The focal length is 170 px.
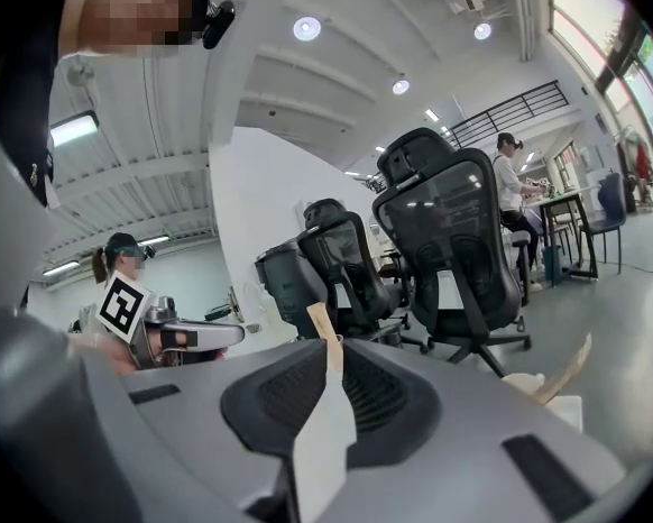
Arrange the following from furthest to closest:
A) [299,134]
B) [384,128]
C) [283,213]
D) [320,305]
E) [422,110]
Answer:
[299,134]
[384,128]
[422,110]
[283,213]
[320,305]

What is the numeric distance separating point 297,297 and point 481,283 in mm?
1156

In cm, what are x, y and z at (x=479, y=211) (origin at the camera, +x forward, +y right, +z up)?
(42.4, 50.0, 16.4)

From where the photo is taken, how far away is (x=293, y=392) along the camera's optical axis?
79 millimetres

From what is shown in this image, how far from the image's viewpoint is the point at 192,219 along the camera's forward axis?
3.023 meters

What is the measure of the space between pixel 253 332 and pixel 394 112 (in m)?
6.756

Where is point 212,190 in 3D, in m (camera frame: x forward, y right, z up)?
(1.432, -1.125, 0.695)

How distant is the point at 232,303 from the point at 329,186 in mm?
2987

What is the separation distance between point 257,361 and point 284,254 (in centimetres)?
130.7

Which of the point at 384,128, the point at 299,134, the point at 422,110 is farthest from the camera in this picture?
the point at 299,134

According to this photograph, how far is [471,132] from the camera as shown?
3.261 meters

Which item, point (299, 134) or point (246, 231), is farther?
point (299, 134)

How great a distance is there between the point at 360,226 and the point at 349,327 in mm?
635

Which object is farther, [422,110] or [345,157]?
[345,157]

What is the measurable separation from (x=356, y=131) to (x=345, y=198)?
12.678 feet

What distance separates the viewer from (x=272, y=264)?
1.418m

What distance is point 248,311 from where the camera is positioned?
1.522m

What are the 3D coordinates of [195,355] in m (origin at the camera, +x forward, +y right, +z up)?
(0.184, -0.179, -0.128)

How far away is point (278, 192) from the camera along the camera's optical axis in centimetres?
276.2

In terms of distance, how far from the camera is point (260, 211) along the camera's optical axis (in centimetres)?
249.2

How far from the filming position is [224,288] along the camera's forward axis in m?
3.888

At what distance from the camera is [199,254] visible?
373.7 centimetres

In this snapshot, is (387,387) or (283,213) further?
(283,213)
